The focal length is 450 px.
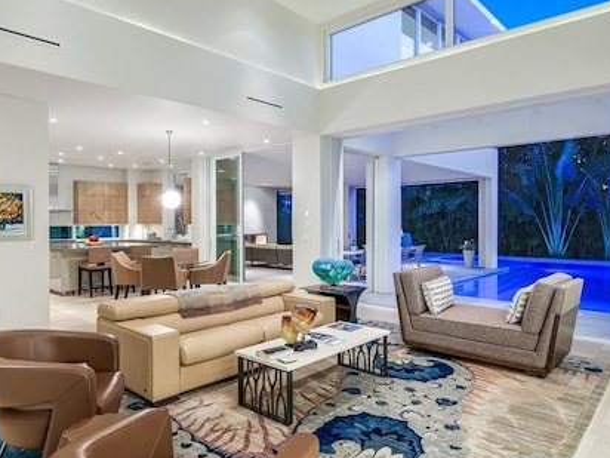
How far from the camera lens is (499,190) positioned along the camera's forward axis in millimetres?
14645

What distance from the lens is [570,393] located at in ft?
12.0

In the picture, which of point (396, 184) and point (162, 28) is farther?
point (396, 184)

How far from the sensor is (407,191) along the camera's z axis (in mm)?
17239

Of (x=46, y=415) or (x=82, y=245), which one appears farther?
(x=82, y=245)

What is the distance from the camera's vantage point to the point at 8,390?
2.17m

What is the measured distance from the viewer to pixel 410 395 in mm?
3579

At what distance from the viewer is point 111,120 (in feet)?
21.2

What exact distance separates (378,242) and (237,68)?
437 centimetres

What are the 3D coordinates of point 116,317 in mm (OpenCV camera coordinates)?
(-1580, 743, 3685)

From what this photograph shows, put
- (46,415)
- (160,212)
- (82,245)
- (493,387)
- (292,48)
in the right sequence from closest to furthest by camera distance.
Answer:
1. (46,415)
2. (493,387)
3. (292,48)
4. (82,245)
5. (160,212)

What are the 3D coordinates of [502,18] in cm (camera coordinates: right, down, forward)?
(256, -272, 585)

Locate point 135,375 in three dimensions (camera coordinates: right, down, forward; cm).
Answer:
(-133, 115, 344)

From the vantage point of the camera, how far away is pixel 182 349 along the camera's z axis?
3.52 metres

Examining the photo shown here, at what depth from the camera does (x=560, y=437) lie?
115 inches

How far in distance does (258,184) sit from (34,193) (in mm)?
9881

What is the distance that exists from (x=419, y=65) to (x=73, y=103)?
15.3 ft

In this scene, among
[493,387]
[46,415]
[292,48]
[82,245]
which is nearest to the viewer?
[46,415]

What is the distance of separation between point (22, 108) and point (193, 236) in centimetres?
501

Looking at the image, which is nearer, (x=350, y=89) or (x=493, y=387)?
(x=493, y=387)

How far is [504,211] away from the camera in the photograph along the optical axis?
14.8m

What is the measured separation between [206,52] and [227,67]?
359 mm

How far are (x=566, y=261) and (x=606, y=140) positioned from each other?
3.75 metres
